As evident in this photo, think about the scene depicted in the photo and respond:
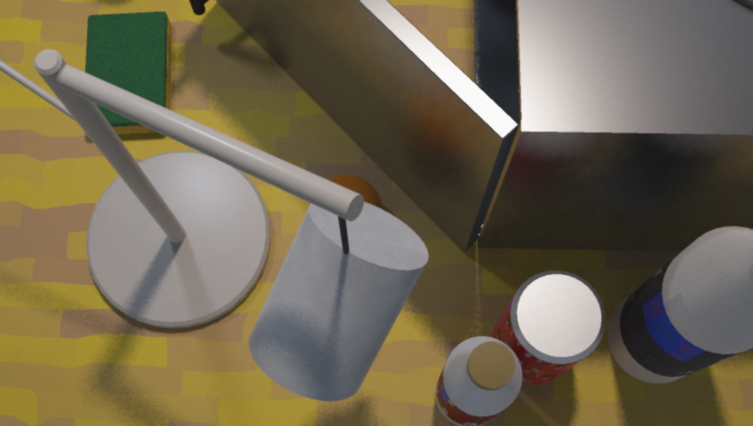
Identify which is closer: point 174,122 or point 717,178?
point 174,122

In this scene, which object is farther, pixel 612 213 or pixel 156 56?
pixel 156 56

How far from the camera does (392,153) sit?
0.72m

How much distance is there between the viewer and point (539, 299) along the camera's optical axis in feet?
2.04

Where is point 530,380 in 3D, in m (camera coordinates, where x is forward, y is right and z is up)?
(0.698, 0.120, -0.131)

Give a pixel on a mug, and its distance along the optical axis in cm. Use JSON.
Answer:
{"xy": [336, 302], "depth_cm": 46.6}

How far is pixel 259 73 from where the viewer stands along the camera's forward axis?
0.81m

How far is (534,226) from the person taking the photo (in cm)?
69.9

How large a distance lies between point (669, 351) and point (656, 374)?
0.239 ft

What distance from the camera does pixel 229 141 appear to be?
40.6 centimetres

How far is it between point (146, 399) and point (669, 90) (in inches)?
18.30

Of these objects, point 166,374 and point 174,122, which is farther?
point 166,374

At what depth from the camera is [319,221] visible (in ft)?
1.55

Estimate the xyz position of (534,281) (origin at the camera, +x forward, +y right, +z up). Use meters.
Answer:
(0.626, 0.110, -0.048)

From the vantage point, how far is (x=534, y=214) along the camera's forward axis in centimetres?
67.0

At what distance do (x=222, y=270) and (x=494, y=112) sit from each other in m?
0.31

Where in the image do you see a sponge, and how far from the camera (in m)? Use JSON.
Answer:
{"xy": [131, 59], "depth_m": 0.789}

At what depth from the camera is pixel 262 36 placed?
31.04 inches

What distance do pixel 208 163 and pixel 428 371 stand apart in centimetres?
25.7
